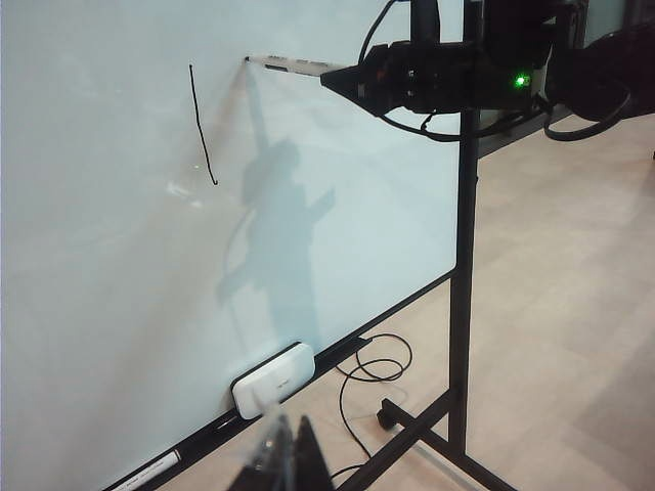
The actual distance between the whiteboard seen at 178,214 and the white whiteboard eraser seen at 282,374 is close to eleven inches.
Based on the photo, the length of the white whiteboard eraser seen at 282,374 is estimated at five inches.
